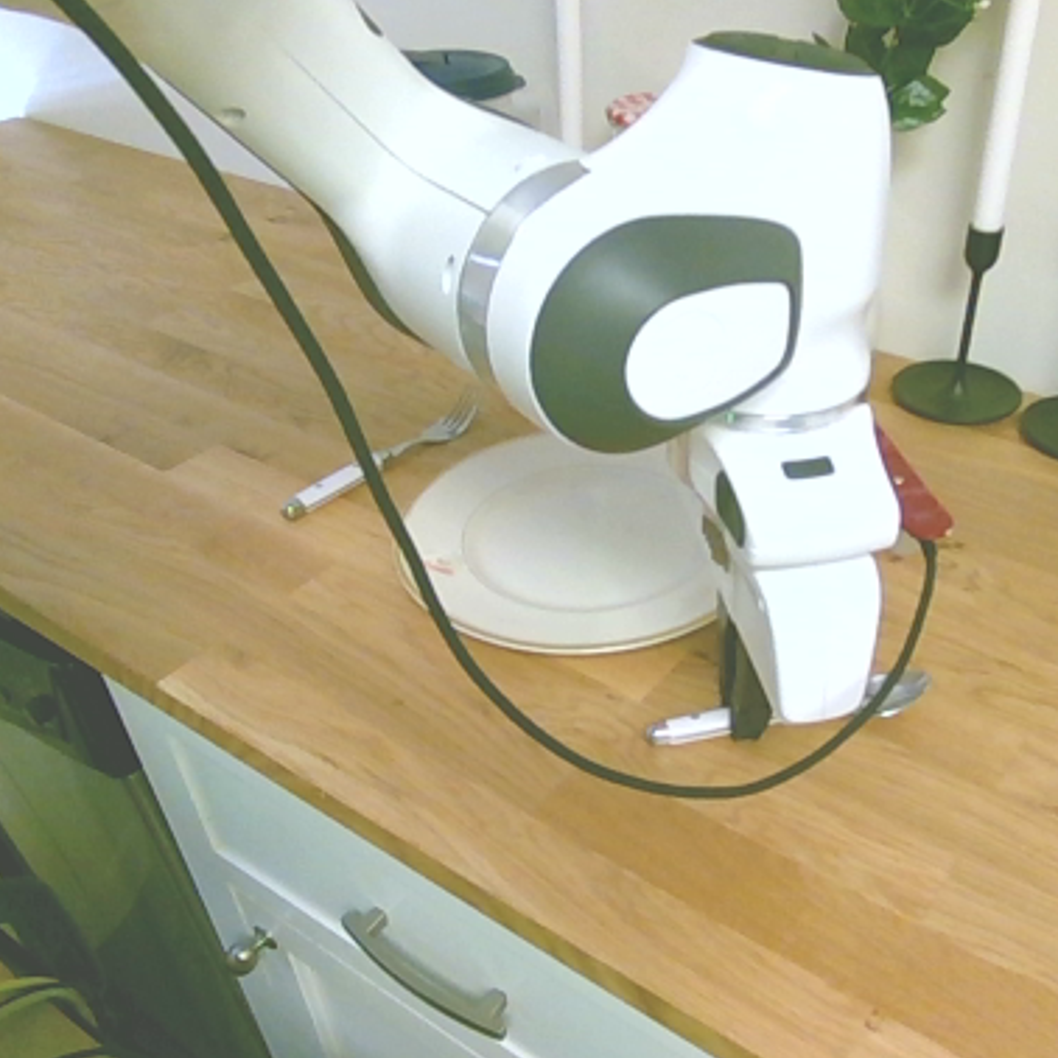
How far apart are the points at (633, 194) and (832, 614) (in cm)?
18.1
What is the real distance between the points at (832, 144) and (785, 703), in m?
0.218
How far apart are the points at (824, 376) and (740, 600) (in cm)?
12.0
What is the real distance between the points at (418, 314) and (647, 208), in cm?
11.0
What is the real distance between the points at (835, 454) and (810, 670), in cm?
8.9
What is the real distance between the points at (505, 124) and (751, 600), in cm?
22.0
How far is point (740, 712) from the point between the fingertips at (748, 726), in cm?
3.1
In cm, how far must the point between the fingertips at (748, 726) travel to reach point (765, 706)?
3.1
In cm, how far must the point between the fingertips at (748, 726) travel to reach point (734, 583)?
12.2
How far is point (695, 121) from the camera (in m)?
0.373
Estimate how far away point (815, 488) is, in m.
0.442
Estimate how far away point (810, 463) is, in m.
0.450
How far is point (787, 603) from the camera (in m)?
0.443
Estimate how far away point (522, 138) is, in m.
0.410
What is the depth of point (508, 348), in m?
0.373
